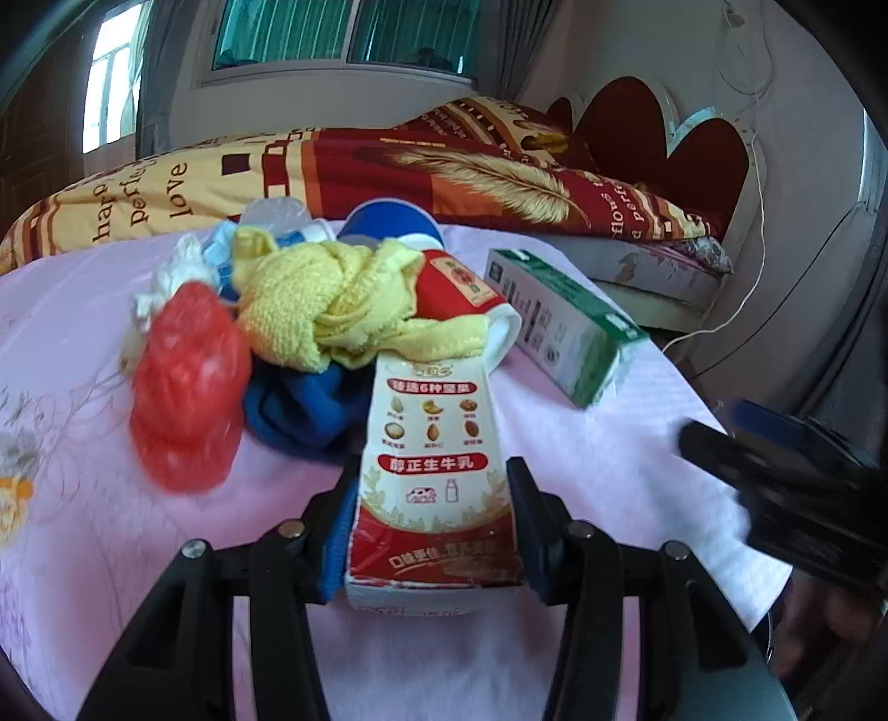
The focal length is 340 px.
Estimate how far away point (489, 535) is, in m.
0.10
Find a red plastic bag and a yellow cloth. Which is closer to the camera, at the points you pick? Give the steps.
Red plastic bag: pixel (192, 374), depth ≈ 8.5 cm
Yellow cloth: pixel (312, 304), depth ≈ 11.2 cm
Depths: 8.5 < 11.2
Answer: red plastic bag
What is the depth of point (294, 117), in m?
1.28
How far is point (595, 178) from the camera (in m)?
0.56
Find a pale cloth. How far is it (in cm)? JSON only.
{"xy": [494, 664], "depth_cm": 8.9}
